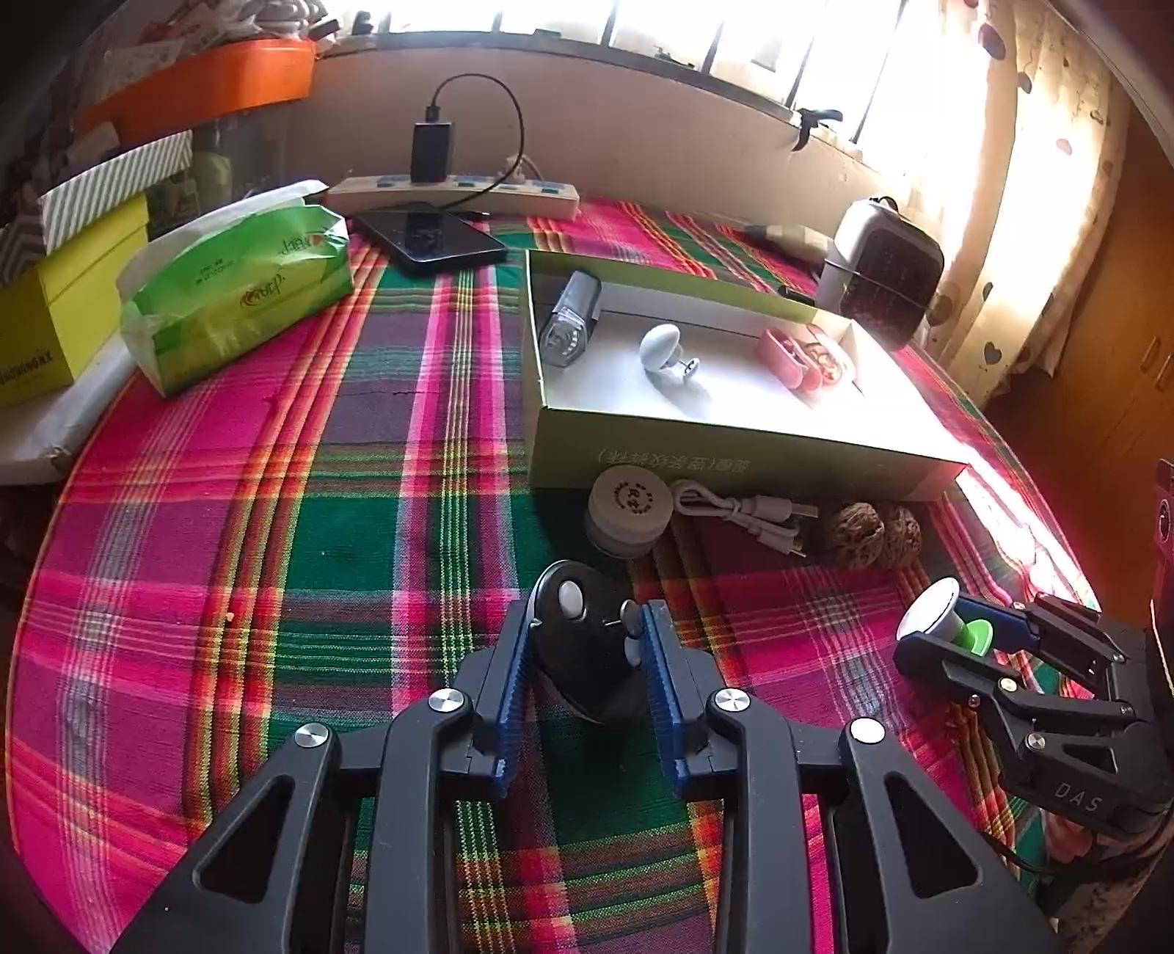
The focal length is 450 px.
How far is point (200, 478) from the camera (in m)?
0.13
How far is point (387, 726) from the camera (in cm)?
7.3
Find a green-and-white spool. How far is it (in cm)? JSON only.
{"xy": [947, 624], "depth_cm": 12.5}
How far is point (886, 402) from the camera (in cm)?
25.3
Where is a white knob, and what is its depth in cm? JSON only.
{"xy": [665, 349], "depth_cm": 20.8}
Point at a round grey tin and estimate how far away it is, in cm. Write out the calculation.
Pixel: (628, 511)
Edge pixels: (604, 552), (649, 470)
Apparent size = √((649 − 604)² + (552 − 470)²) = 94 px
Physical size ≈ 3.1 cm
Distance = focal length × physical size / apparent size = 450 × 3.1 / 94 = 14.8 cm
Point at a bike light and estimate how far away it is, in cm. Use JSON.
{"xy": [569, 327], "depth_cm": 19.2}
